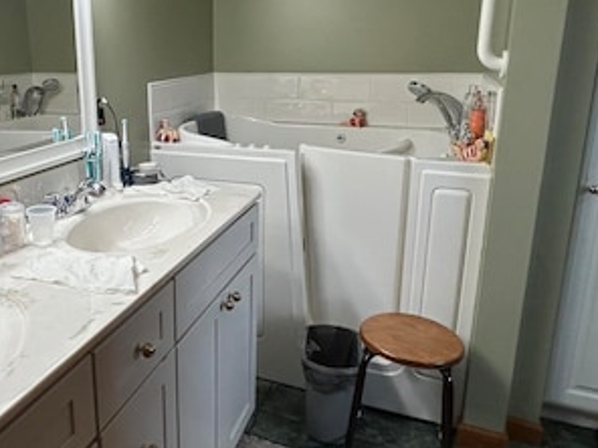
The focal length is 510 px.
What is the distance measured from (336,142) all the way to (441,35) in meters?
0.68

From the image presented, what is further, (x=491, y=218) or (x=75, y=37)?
(x=491, y=218)

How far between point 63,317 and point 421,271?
1.40 metres

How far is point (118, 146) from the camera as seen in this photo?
1.68 m

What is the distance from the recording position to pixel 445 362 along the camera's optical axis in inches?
66.1

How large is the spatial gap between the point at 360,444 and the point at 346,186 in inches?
35.6

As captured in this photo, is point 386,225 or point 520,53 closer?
point 520,53

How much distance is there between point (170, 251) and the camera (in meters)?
1.19

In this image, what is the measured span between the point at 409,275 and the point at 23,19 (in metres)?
1.56

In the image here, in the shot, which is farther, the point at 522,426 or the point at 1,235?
the point at 522,426

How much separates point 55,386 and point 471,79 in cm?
235

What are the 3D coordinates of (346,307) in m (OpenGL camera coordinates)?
(0.15, -0.31, -2.13)

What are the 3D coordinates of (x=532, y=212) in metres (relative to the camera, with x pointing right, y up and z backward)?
(0.66, 0.05, -1.78)

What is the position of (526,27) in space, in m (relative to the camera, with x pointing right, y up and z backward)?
(0.61, 0.57, -1.62)

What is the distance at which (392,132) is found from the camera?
8.64 feet

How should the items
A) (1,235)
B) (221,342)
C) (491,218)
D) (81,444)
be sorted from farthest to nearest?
(491,218), (221,342), (1,235), (81,444)

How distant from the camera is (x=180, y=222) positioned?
153cm

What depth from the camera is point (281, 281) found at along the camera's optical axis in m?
2.07

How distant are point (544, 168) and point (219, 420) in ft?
4.09

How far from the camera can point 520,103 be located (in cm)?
169

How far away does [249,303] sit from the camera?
173 cm

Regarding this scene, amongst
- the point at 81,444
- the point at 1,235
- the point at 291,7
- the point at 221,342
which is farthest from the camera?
the point at 291,7

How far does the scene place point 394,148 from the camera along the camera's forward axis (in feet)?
7.37
